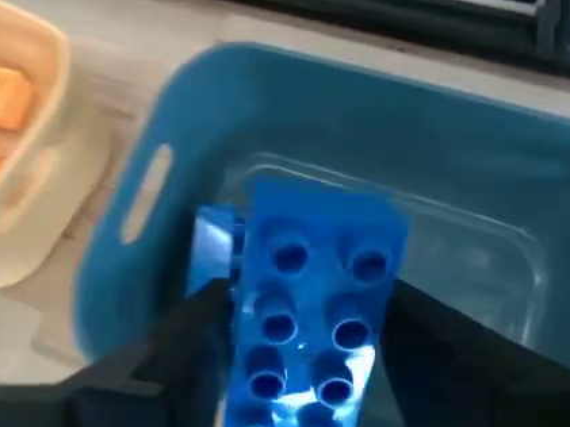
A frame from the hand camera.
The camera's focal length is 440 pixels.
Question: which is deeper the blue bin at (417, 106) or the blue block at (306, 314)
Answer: blue bin

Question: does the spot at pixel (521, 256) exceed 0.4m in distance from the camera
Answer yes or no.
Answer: No

